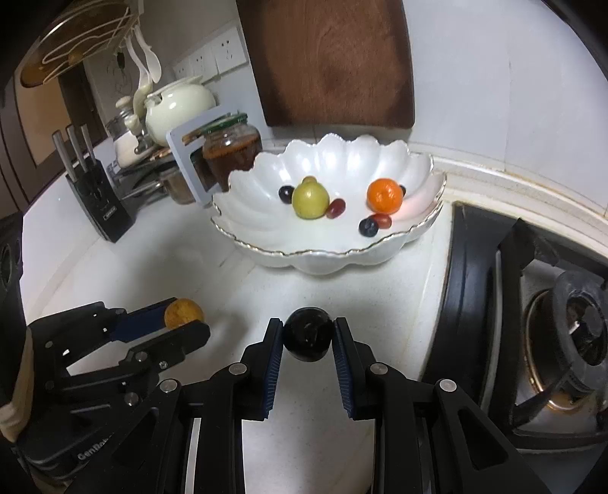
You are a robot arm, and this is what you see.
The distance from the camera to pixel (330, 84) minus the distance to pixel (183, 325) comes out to 15.9 cm.
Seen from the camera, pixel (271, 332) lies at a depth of 10.6 cm.
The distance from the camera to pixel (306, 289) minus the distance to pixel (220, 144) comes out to -7.9 cm.
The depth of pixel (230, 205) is 28.8 cm.
